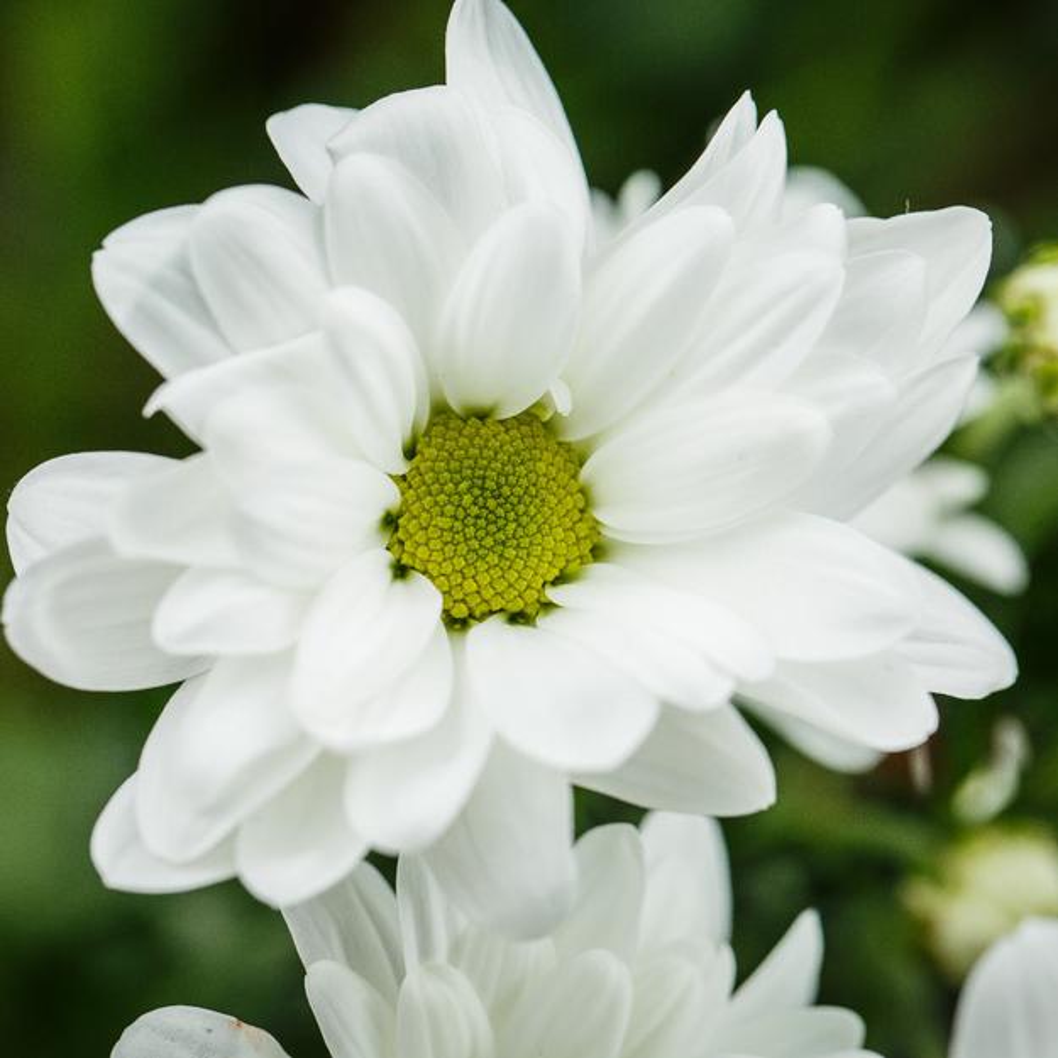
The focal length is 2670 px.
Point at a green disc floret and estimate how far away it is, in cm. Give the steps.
Pixel: (491, 515)
Opposite edges: (479, 418), (506, 613)
Span in the image = √((506 - 479)² + (613 - 418)²) = 197 px
True span ≈ 1.4 cm
Distance = focal length × true span / span in the image = 2670 × 1.4 / 197 = 19.0 cm
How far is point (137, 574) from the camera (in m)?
0.174
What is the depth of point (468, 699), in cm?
17.4
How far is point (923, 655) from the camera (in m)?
0.180
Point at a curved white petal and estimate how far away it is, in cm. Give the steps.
Pixel: (798, 586)
Opposite edges: (625, 552), (916, 610)
Span in the image = √((916 - 625)² + (610 - 552)²) = 297 px
True span ≈ 1.9 cm
Distance = focal length × true span / span in the image = 2670 × 1.9 / 297 = 17.1 cm
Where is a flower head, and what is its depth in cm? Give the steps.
Pixel: (545, 984)
Opposite edges: (129, 1030), (820, 953)
Span in the image = √((820 - 129)² + (1030 - 953)²) = 695 px
True span ≈ 4.9 cm
Distance = focal length × true span / span in the image = 2670 × 4.9 / 695 = 18.8 cm
